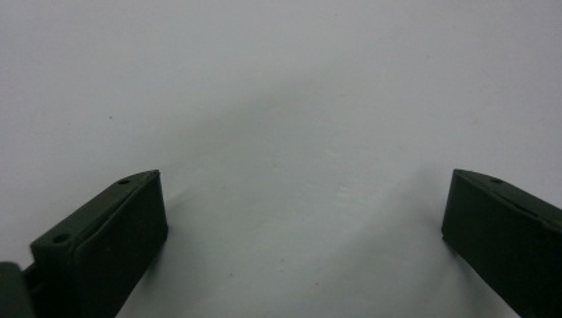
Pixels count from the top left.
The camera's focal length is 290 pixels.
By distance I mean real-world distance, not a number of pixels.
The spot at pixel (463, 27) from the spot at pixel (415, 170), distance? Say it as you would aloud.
Four inches.
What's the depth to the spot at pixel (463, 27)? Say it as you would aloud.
Six inches.
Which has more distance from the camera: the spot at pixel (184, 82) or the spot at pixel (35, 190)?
The spot at pixel (184, 82).
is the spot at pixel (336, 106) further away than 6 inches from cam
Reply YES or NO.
NO.
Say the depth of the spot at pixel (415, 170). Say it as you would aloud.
Four inches.
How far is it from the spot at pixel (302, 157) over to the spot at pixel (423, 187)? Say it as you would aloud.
Two inches.
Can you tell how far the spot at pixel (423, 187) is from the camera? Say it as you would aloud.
Four inches.
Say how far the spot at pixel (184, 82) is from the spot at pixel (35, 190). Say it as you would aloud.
Three inches.
